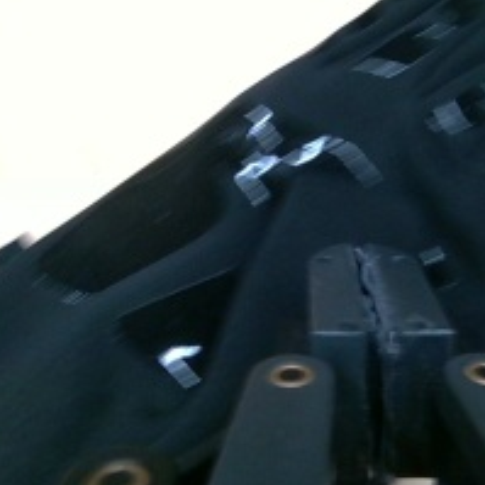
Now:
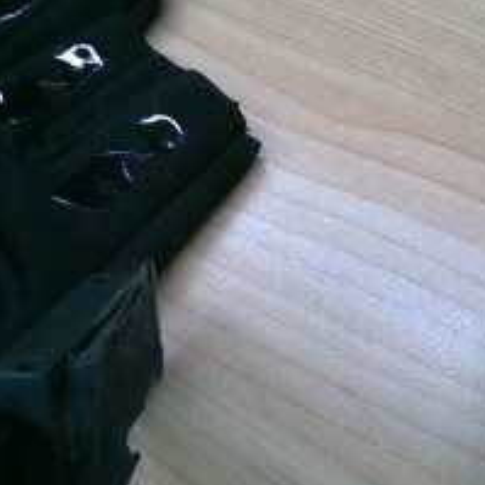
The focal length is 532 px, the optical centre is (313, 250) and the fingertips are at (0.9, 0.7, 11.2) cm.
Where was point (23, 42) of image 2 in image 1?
[465, 55]
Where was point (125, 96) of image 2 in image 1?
out of view
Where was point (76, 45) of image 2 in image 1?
out of view
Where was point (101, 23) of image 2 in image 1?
out of view
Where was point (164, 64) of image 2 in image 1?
out of view
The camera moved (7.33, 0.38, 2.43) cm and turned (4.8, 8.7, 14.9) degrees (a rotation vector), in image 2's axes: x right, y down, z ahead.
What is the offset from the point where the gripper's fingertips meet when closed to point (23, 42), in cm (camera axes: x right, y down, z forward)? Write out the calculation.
In image 1: (465, 55)
Lens distortion: small
With the camera's turn undone = (465, 55) rotated by (-4.8, -8.7, -14.9) degrees = (332, 87)
Disparity in x = 332 - 23 = 309 px
Pixels from centre = 332 - 313 = 19 px
Depth = (focal length * move right - pixels from centre * move ahead) / disparity = (532 * 7.33 - 19 * 2.43) / 309 = (3899.56 - 46.17) / 309 = 3853.39 / 309 = 12.5 cm
Right of the camera = (x - centre x) * depth / focal length = (23 - 313) * 12.5 / 532 = -6.8 cm
Down from the camera = (y - centre y) * depth / focal length = (42 - 250) * 12.5 / 532 = -4.9 cm
From the fingertips = (right, down, depth) - fingertips = (-6.8, -4.9, 12.5) - (0.9, 0.7, 11.2) = (-7.7, -5.6, 1.3) cm
Would closing now pinch that exact spot? no
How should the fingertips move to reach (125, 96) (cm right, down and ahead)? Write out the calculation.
In image 1: out of view, so can't triangulate
Depth ≈ 12.4 cm
Right of the camera = (x - centre x) * depth / focal length = (125 - 313) * 12.4 / 532 = -4.4 cm
Down from the camera = (y - centre y) * depth / focal length = (96 - 250) * 12.4 / 532 = -3.6 cm
From the fingertips = (right, down, depth) - fingertips = (-4.4, -3.6, 12.4) - (0.9, 0.7, 11.2) = (-5.3, -4.3, 1.2) cm
Would closing now pinch that exact spot? no
